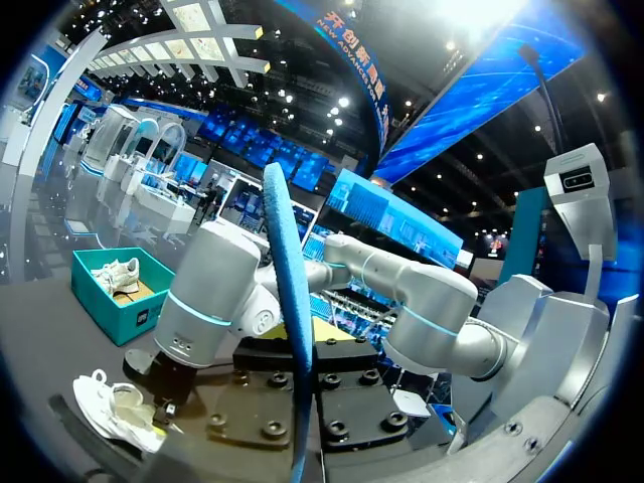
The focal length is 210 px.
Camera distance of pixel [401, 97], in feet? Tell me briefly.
The distance from the camera to pixel [401, 97] is 12.3 feet.

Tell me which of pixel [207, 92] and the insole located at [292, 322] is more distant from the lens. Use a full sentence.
Out of pixel [207, 92] and the insole located at [292, 322], the one further from the camera is pixel [207, 92].

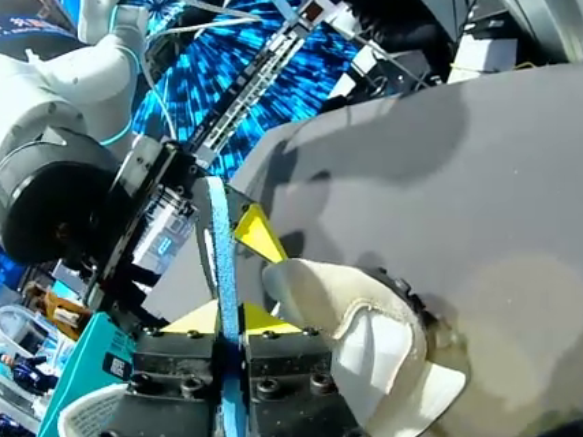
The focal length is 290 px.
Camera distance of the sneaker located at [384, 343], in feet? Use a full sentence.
The distance from the camera to the sneaker located at [384, 343] is 0.4 feet.

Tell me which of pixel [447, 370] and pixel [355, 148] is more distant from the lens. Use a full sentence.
Out of pixel [447, 370] and pixel [355, 148], the one further from the camera is pixel [355, 148].

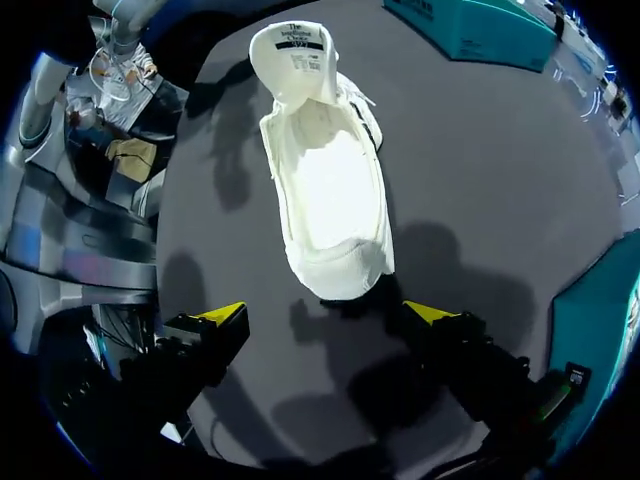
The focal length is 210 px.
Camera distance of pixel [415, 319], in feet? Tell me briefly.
The distance from the camera to pixel [415, 319] is 0.3 feet.

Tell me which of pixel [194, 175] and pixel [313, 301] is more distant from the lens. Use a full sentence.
Out of pixel [194, 175] and pixel [313, 301], the one further from the camera is pixel [194, 175].

